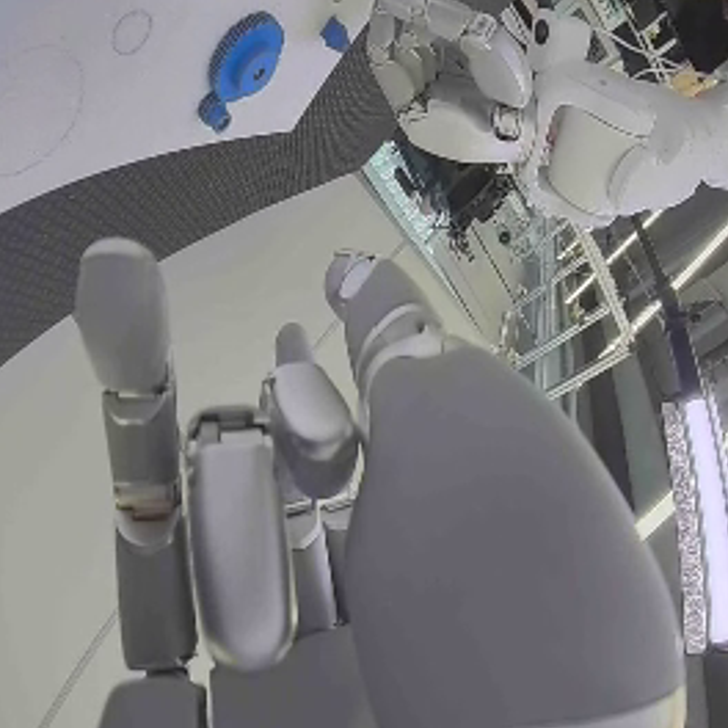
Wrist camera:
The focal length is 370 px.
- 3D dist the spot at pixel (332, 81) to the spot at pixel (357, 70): 1.6 in
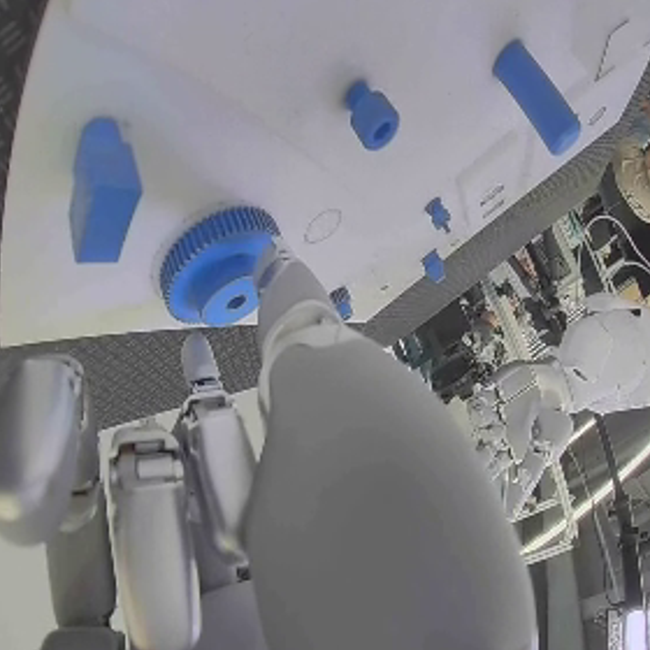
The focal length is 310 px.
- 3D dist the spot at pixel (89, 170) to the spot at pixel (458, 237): 13.9 in
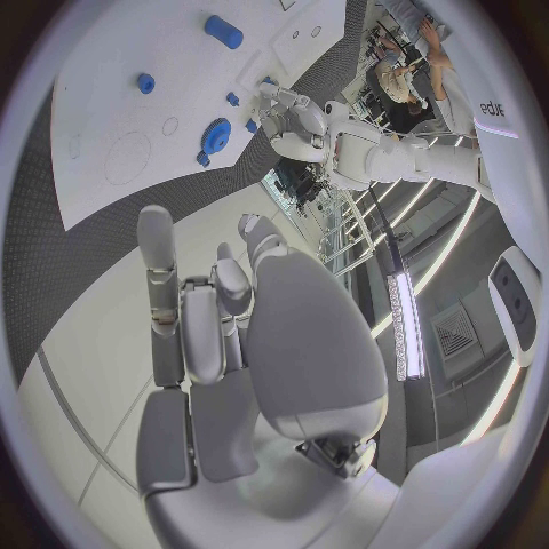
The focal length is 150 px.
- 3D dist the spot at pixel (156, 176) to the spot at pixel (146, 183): 0.7 in
